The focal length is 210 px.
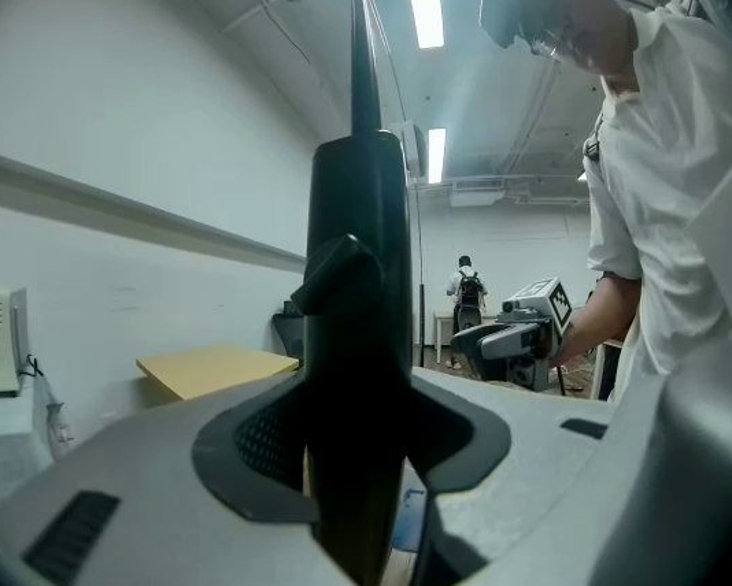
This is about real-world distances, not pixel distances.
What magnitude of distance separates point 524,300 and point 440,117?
3.168 metres

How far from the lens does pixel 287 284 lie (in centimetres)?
202.8

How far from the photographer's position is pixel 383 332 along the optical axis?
0.269 feet

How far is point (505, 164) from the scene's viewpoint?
3057mm

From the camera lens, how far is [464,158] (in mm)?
3072

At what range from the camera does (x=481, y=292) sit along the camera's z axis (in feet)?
9.601

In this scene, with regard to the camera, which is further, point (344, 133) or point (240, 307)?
point (344, 133)

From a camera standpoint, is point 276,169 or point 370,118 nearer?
point 370,118

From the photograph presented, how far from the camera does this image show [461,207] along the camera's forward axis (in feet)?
13.667

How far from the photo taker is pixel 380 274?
3.12 inches

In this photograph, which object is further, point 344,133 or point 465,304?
point 465,304

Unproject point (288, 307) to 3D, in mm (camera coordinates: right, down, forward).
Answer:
(-768, 153, 1983)

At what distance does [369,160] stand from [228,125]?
1826mm

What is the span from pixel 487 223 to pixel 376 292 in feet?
16.332

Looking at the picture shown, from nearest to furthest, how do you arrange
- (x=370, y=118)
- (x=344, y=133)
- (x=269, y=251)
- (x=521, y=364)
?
(x=370, y=118) < (x=521, y=364) < (x=269, y=251) < (x=344, y=133)

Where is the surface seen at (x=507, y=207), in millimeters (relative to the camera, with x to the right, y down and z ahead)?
(3169, -1805, 3913)

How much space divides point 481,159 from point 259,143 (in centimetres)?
361.2

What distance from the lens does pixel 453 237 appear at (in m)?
4.216

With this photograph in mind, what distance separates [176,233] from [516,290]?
520.3cm

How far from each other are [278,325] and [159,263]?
116.2cm

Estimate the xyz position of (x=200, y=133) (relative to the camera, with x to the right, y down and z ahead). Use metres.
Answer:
(-1.064, -1.025, 0.867)

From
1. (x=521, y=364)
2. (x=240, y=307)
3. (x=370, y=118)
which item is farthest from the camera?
(x=240, y=307)

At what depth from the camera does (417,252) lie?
435.4 cm
